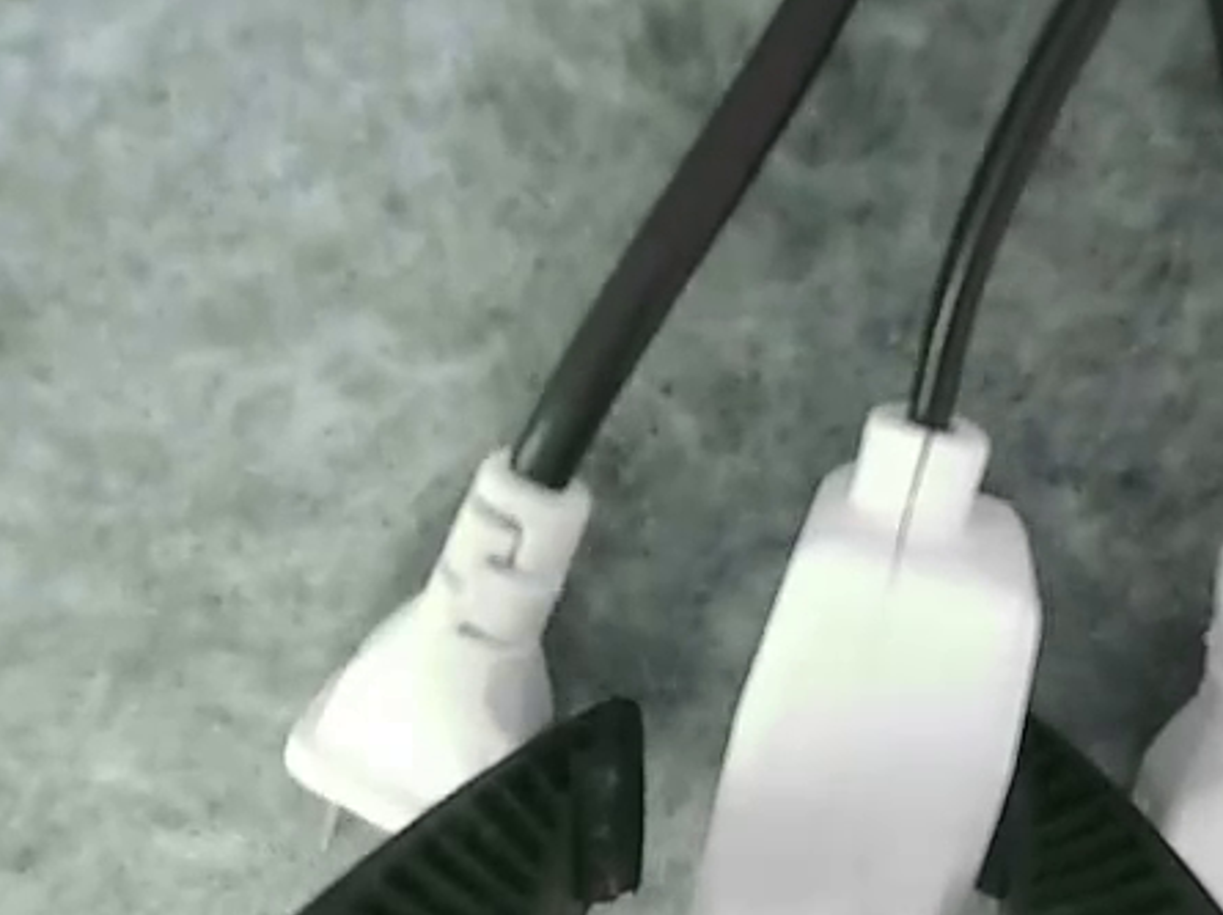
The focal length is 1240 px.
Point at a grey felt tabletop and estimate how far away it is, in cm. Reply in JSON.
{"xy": [114, 215], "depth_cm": 11.2}
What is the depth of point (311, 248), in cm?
11.2
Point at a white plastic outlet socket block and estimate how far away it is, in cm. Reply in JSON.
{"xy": [872, 765], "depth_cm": 10.5}
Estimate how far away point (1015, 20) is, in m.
0.103
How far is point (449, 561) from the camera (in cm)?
11.2
